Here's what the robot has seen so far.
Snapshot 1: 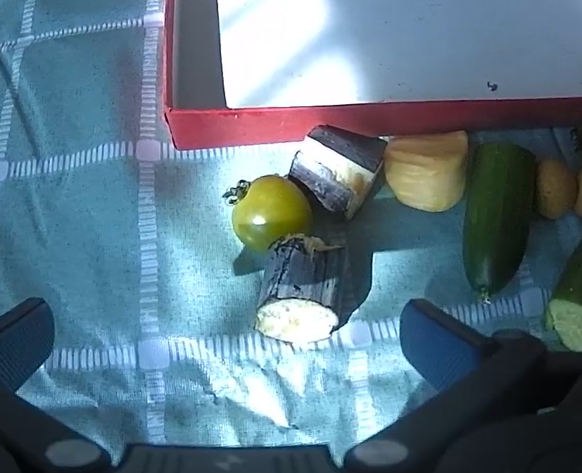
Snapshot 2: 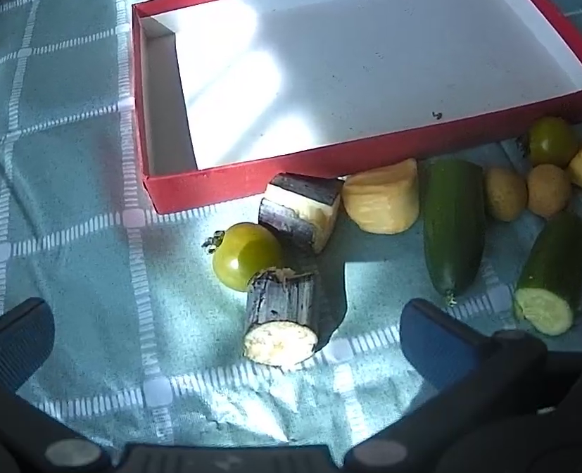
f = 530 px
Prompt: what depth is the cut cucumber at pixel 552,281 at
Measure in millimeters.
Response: 230

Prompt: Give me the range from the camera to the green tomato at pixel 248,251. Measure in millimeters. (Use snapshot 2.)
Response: 252

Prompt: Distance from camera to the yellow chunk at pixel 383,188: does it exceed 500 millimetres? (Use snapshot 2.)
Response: Nope.

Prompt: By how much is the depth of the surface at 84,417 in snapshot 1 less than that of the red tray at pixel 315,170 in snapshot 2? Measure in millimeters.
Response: 81

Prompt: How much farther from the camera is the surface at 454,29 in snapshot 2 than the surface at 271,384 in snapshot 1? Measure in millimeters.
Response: 157

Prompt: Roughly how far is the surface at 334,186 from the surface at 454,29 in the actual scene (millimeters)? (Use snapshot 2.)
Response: 198

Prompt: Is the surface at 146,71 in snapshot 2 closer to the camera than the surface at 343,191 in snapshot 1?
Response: Nope.

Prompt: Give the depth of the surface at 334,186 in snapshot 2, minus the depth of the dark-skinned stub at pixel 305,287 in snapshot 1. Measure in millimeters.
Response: 70

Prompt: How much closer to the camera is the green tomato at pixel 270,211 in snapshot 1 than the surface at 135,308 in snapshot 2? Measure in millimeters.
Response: 40

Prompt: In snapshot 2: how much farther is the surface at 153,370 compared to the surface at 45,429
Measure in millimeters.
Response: 178

